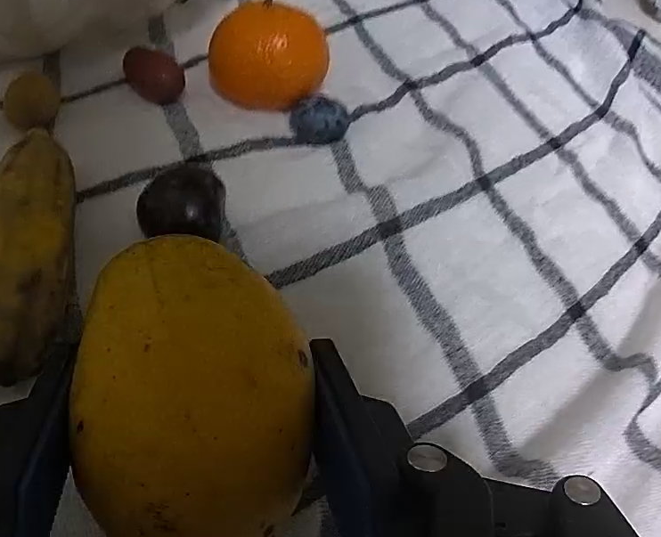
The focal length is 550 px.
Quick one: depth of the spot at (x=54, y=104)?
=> 185 millimeters.
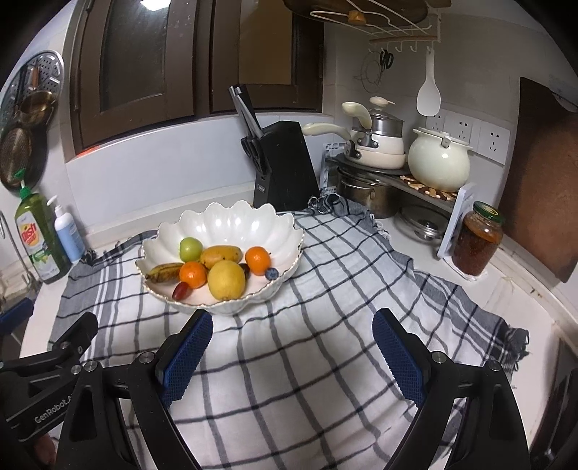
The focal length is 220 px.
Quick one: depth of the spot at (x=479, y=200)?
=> 415 millimeters.
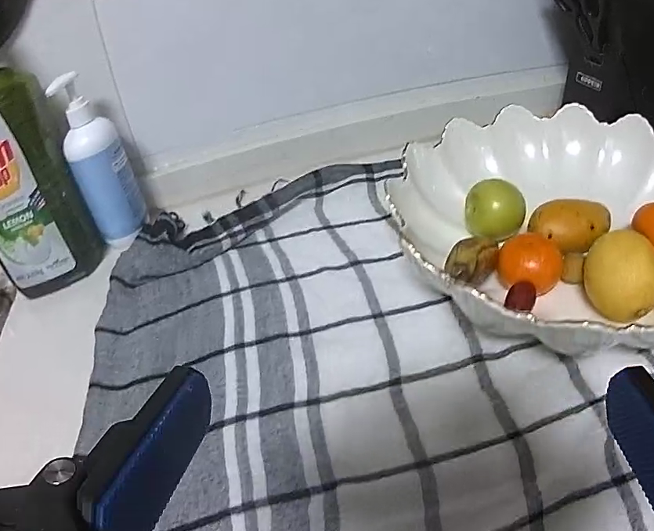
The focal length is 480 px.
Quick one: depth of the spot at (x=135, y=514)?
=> 75 millimeters.
